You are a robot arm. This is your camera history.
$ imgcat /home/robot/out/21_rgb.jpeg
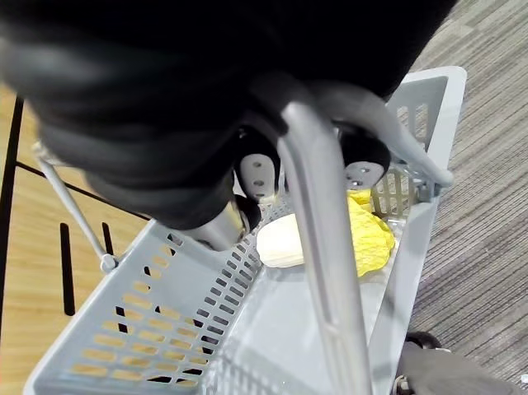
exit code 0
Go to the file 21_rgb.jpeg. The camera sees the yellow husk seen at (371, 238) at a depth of 27.0 cm.
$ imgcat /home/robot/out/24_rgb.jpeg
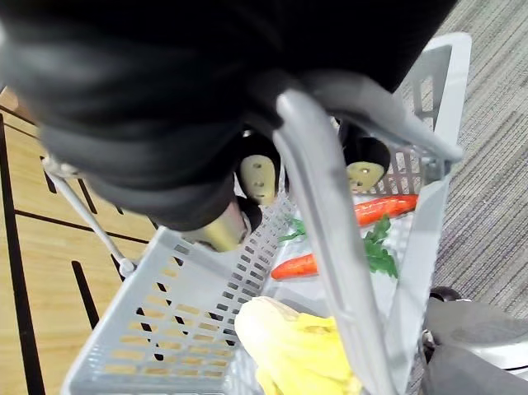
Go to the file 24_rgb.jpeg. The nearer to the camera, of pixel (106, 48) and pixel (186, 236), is pixel (106, 48).
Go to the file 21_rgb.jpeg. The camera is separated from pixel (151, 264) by 26.5 cm.
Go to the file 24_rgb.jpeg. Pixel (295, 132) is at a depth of 5.5 cm.
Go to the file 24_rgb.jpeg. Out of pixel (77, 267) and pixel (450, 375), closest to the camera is pixel (450, 375).
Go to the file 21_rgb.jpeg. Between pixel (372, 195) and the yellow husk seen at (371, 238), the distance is 4.7 cm.
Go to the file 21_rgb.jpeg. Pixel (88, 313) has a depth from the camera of 22.3 cm.
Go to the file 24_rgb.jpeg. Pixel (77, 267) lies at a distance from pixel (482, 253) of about 84.7 cm.
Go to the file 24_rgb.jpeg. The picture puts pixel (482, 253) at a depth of 49.9 cm.
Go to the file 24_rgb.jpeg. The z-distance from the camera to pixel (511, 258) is 47.9 cm.
